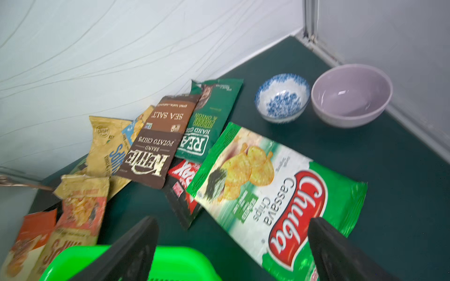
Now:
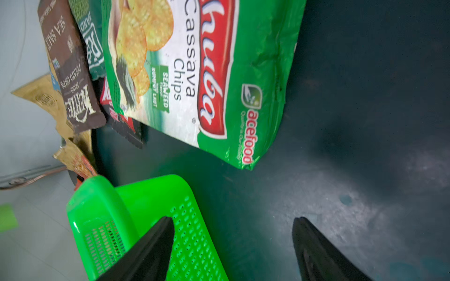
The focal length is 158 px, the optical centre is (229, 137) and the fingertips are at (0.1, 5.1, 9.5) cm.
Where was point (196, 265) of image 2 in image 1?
out of view
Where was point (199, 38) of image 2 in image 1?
[289, 200]
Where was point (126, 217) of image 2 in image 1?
out of view
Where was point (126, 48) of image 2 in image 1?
[233, 169]
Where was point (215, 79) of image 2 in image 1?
[296, 229]
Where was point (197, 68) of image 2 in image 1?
[280, 212]
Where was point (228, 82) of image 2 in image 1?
[305, 238]
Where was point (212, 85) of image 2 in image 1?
[291, 230]
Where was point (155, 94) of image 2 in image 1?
[238, 206]
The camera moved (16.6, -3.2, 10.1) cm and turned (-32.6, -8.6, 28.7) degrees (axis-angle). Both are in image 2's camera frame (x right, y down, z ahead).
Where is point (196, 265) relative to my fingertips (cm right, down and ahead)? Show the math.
Match in image 1: out of view, so can't triangulate
Estimated depth: about 18.6 cm
Right of the camera: about -4.0 cm
Down from the camera: about 14.2 cm
Offset = (right, down, depth) - fingertips = (-4.0, 14.2, 18.6) - (0.1, 5.1, 9.5) = (-4.1, 9.1, 9.1) cm
Between the fingers? no
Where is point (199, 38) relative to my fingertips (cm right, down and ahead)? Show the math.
Match in image 1: (289, 200)
Lens distortion: small
Without the rotation = (289, 200) rotated by (32.6, 8.6, -28.7) degrees = (319, 66)
Shift in x = 319 - 199 = 120 px
Pixels from centre = 319 - 229 = 90 px
Depth = (focal length * move right - pixels from centre * move ahead) / shift = (158 * 16.6 - 90 * 10.1) / 120 = (2622.8 - 909) / 120 = 1713.8 / 120 = 14.3 cm
Right of the camera: about -2.8 cm
Down from the camera: about -8.4 cm
Offset = (right, down, depth) - fingertips = (-2.8, -8.4, 14.3) - (0.1, 5.1, 9.5) = (-2.9, -13.5, 4.8) cm
Between the fingers? no
